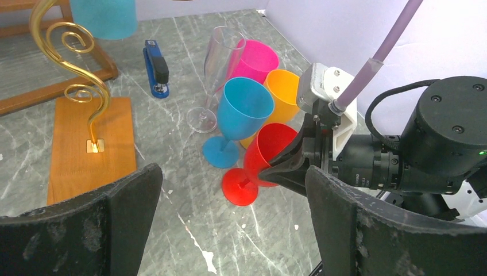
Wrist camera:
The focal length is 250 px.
As seen from the wrist camera, should the blue stapler be pushed left or right so that it lines up with the gripper?
Answer:
right
Imagine sliding the blue goblet @ (x=239, y=122) to where the blue stapler @ (x=156, y=65) is: how far left/right, up/down and forward/back does it go, by the camera's axes? (in centimeters) A rough figure will do. Positive means right and up and forward.
Answer:
[-17, 12, 12]
